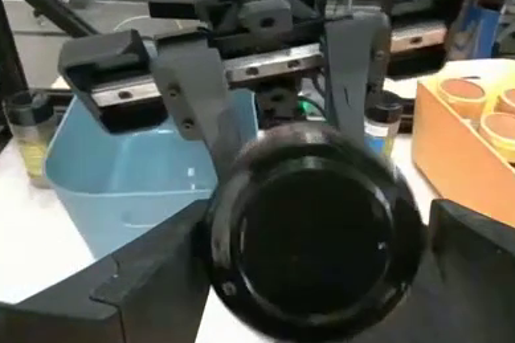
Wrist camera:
If the camera pans left, will the blue bin at pixel (127,179) drift toward the middle of the frame?
Options: yes | no
yes
Would a person facing the camera need to reach to their left to get the black cap at pixel (28,107)?
Options: no | yes
no
If the gripper was sweeping rightward in the camera view to line up with the black cap at pixel (28,107) and stopped now, which describes its error, overshot or stopped short?
Options: stopped short | overshot
overshot
